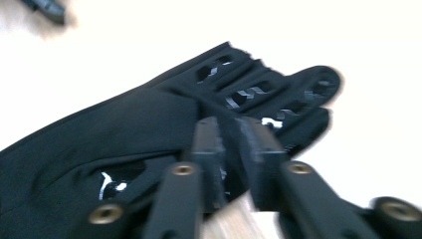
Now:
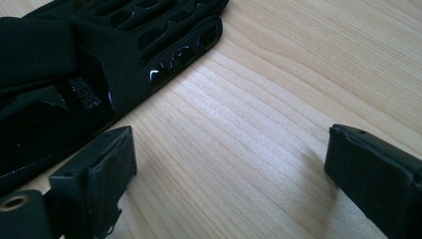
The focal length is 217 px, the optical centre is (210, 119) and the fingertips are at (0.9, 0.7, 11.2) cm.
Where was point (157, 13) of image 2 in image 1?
[268, 98]
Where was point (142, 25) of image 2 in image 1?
[254, 109]
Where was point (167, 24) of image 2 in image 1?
[283, 114]
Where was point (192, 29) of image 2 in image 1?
[303, 123]
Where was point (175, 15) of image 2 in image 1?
[288, 104]
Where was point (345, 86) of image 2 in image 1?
out of view
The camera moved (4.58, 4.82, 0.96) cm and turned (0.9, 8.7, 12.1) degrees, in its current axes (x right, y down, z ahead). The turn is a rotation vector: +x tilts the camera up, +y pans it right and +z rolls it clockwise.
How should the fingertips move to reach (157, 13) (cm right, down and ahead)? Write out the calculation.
Match in image 1: (268, 98)
Lens distortion: small
Without the rotation = (268, 98) rotated by (-0.9, -8.7, -12.1) degrees = (229, 94)
Disparity in y = 94 - 13 = 81 px
Pixels from centre = 94 - 119 = -25 px
Depth = (focal length * move down - pixels from centre * move ahead) / disparity = (217 * 4.82 - (-25) * 0.96) / 81 = (1045.94 - (-24)) / 81 = 1069.94 / 81 = 13.2 cm
Right of the camera = (x - centre x) * depth / focal length = (157 - 210) * 13.2 / 217 = -3.2 cm
Down from the camera = (y - centre y) * depth / focal length = (13 - 119) * 13.2 / 217 = -6.4 cm
Offset = (right, down, depth) - fingertips = (-3.2, -6.4, 13.2) - (0.9, 0.7, 11.2) = (-4.1, -7.1, 2.0) cm
Between the fingers? no
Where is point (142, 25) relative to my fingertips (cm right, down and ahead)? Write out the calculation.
Match in image 1: (254, 109)
Lens distortion: small
Without the rotation = (254, 109) rotated by (-0.9, -8.7, -12.1) degrees = (218, 107)
Disparity in y = 107 - 25 = 82 px
Pixels from centre = 107 - 119 = -12 px
Depth = (focal length * move down - pixels from centre * move ahead) / disparity = (217 * 4.82 - (-12) * 0.96) / 82 = (1045.94 - (-11.52)) / 82 = 1057.46 / 82 = 12.9 cm
Right of the camera = (x - centre x) * depth / focal length = (142 - 210) * 12.9 / 217 = -4.0 cm
Down from the camera = (y - centre y) * depth / focal length = (25 - 119) * 12.9 / 217 = -5.6 cm
Offset = (right, down, depth) - fingertips = (-4.0, -5.6, 12.9) - (0.9, 0.7, 11.2) = (-4.9, -6.3, 1.7) cm
Between the fingers? no
